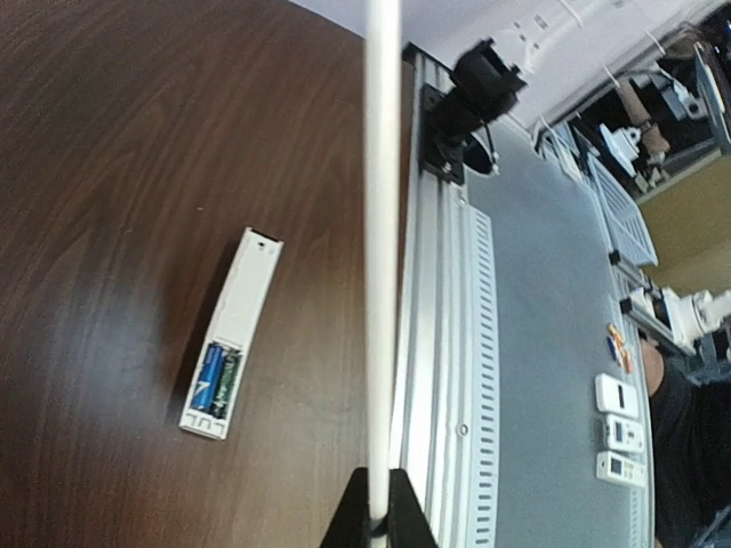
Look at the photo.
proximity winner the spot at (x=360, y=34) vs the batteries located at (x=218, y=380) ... the batteries located at (x=218, y=380)
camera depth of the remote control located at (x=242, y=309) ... 249 millimeters
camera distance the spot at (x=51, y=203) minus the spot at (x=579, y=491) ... -175 millimeters
